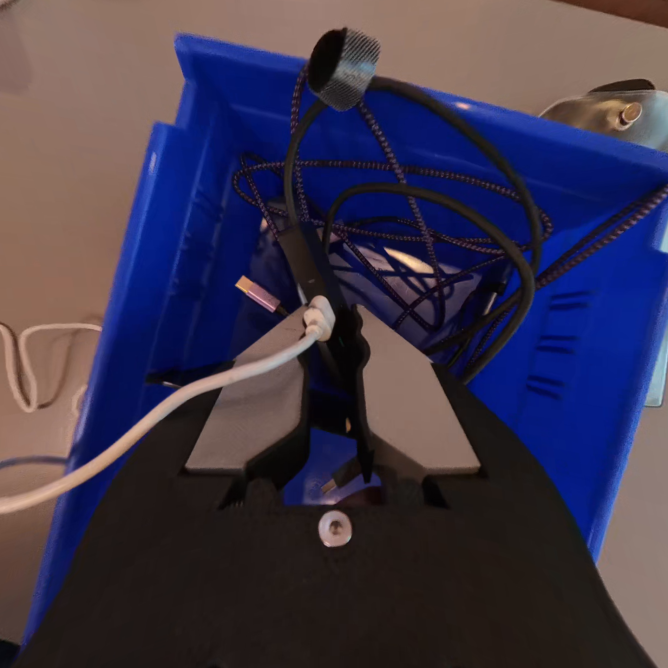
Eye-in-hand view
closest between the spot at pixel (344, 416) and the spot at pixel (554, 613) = the spot at pixel (554, 613)
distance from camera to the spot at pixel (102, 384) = 11.6 centimetres
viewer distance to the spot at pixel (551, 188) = 13.3 centimetres
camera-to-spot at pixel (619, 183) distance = 12.0 centimetres
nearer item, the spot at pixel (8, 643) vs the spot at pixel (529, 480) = the spot at pixel (529, 480)
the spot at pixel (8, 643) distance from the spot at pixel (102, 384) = 41.8 centimetres
